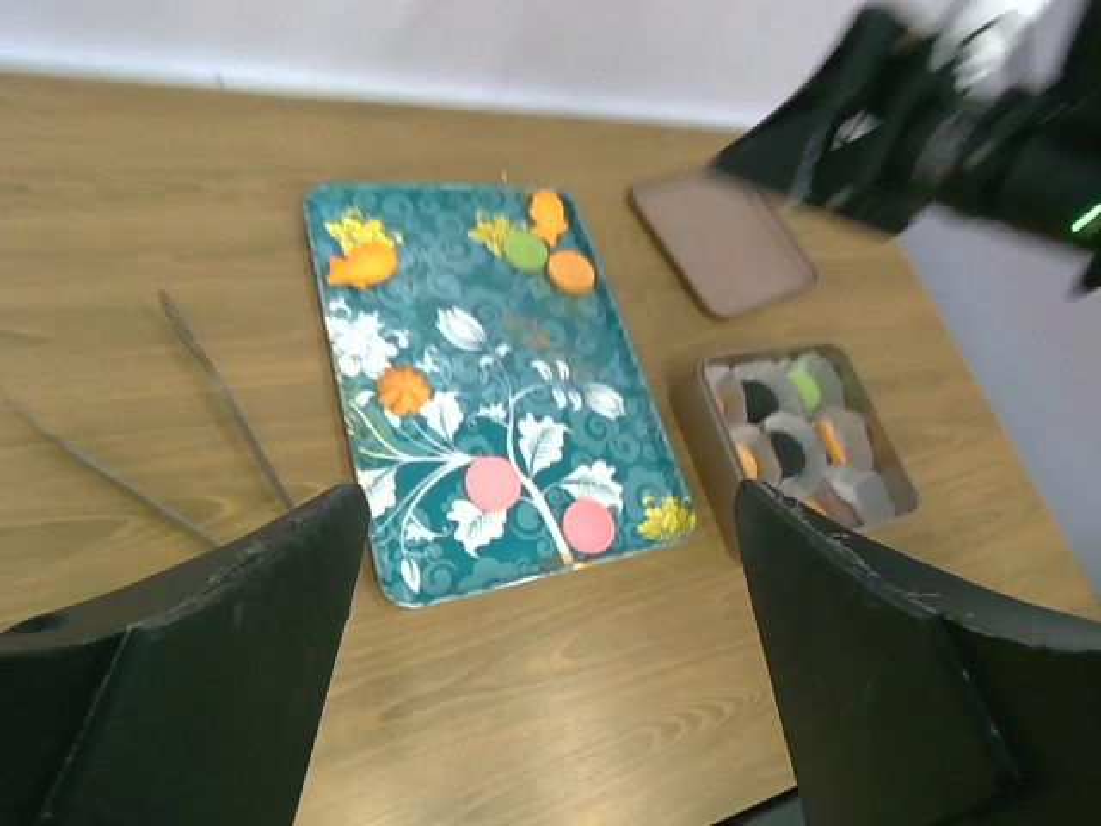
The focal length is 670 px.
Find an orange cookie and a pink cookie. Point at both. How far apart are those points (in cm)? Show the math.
Orange cookie: at (572, 274), depth ≈ 63.8 cm
Pink cookie: at (587, 520), depth ≈ 53.5 cm
Offset across the image ≈ 21.8 cm
Depth offset = 63.8 − 53.5 = 10.3 cm
Distance = √(offset across the image² + depth offset²) = √(21.8² + 10.3²) = 24.1 cm
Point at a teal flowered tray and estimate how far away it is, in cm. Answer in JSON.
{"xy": [513, 460], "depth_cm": 54.1}
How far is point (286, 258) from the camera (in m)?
0.55
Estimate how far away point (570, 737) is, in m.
0.47
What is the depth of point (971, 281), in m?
0.85
